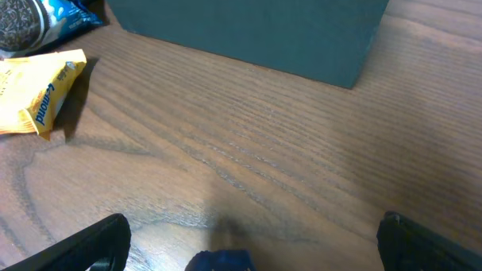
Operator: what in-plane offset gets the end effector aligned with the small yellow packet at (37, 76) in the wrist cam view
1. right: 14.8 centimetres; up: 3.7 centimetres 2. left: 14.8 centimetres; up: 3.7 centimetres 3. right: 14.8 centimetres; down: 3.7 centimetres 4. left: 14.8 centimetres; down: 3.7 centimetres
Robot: 2
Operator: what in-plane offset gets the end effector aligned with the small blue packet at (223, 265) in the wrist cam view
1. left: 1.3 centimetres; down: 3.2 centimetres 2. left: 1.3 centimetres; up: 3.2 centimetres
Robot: 1
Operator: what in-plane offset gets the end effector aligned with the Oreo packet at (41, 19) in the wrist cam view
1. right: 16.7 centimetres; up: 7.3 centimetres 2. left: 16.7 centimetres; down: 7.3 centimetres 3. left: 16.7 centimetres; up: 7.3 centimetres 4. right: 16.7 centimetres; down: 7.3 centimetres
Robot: 3
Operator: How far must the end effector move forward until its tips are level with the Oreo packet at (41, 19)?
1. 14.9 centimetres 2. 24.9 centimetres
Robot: 1
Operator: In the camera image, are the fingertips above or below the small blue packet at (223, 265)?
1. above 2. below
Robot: 1
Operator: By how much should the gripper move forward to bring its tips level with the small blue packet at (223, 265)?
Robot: 1.1 centimetres.
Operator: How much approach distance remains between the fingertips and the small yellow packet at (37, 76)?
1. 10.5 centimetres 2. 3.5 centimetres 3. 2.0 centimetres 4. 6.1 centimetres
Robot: 1
